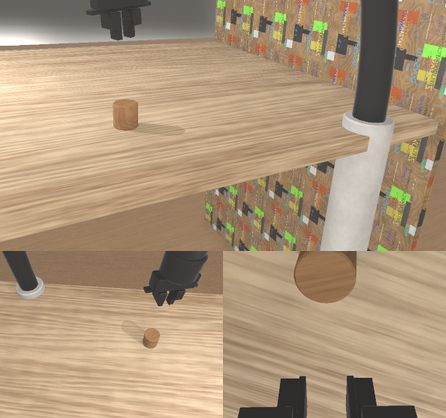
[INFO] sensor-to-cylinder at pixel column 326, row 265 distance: 23 cm
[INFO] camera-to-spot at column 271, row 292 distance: 29 cm
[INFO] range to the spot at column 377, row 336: 31 cm
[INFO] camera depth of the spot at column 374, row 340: 31 cm
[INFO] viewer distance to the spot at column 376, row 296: 28 cm
